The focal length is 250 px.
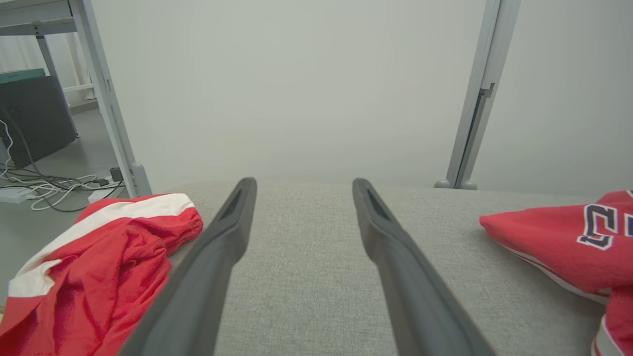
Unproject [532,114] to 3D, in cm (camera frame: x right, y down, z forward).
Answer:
(52.6, -15.5, 60.4)

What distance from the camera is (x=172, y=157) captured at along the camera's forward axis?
2.600 feet

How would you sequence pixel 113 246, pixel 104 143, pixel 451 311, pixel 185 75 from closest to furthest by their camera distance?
pixel 451 311 → pixel 113 246 → pixel 185 75 → pixel 104 143

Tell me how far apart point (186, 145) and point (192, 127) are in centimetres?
6.6

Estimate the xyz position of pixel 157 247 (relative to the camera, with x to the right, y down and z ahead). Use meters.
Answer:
(-0.152, 0.067, 0.239)

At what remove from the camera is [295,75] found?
0.634 m

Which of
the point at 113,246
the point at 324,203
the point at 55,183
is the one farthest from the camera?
the point at 55,183

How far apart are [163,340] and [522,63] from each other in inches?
30.32

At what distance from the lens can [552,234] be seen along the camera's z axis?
0.226m

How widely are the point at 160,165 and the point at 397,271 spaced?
92.0 centimetres

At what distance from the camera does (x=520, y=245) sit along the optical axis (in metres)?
0.240

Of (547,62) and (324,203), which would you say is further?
(547,62)

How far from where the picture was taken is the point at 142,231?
0.808 ft

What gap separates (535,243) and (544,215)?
0.046 meters

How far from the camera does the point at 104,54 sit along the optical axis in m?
0.667

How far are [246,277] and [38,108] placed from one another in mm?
2018

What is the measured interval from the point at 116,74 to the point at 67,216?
0.663 meters

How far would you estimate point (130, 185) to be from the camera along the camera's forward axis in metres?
0.891

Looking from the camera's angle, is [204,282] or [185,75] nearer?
[204,282]

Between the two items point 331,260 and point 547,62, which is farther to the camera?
point 547,62

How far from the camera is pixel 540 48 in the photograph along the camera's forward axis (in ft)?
1.766

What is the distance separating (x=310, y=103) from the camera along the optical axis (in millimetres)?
661

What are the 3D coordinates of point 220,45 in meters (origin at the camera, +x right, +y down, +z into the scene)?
(-0.244, -0.337, 0.621)
